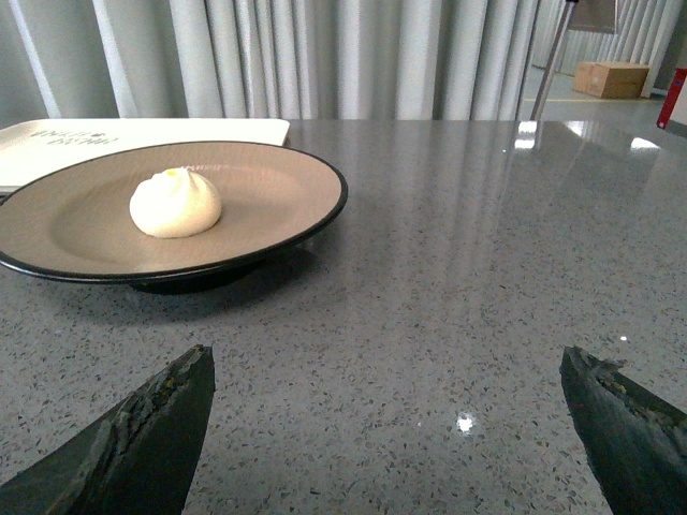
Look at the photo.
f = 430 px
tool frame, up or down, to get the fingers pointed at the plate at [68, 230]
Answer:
In the end effector's frame, pointing straight at the plate at [68, 230] requires the gripper to move down.
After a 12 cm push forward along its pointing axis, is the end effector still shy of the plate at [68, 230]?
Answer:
yes
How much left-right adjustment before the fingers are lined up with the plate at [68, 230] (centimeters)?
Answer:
The side offset from the fingertips to the plate at [68, 230] works out to 19.0 cm left.
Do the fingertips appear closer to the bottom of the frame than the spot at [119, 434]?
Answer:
No.
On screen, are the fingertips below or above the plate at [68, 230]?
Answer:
In the picture, the fingertips are below the plate at [68, 230].
